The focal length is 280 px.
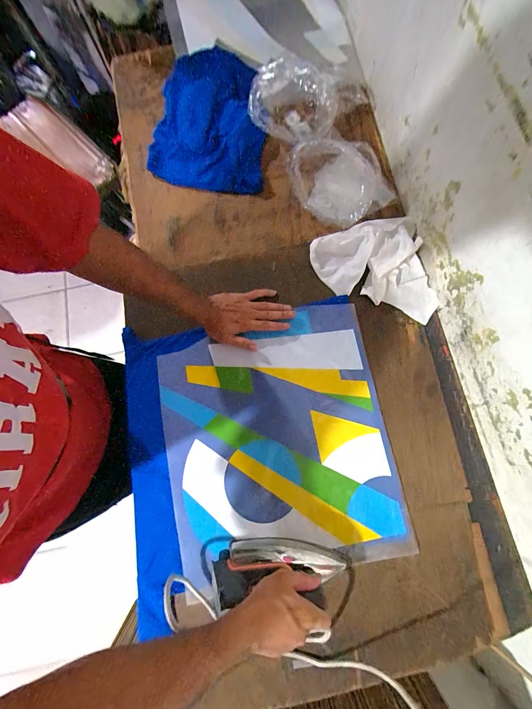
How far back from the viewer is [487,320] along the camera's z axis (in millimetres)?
474

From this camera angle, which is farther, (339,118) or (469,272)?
(339,118)

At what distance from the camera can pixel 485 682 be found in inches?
26.32

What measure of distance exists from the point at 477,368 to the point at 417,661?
498 millimetres

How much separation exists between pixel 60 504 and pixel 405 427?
24.11 inches

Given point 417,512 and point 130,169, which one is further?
point 130,169

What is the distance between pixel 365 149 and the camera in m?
0.59

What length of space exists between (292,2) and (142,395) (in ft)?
3.10

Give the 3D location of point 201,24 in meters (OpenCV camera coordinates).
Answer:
(-0.181, -0.918, 0.776)

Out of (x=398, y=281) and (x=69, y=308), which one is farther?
(x=69, y=308)

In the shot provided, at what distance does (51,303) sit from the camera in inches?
55.94

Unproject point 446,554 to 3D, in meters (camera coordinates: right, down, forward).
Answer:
(0.322, 0.355, 0.497)

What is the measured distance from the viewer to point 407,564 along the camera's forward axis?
19.30 inches

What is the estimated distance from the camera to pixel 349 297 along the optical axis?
587mm

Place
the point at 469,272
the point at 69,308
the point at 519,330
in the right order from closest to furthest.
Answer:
the point at 519,330 < the point at 469,272 < the point at 69,308

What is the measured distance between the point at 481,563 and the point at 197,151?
3.310ft

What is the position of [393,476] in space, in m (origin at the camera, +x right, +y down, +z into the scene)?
(0.238, 0.227, 0.521)

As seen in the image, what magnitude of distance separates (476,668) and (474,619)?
452 mm

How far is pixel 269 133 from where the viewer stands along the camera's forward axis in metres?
0.62

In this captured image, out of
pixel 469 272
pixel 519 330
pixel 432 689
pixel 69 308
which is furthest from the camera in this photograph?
pixel 69 308

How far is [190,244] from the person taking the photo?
2.155ft

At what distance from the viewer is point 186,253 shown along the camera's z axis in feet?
2.15

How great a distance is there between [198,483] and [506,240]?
0.64 metres
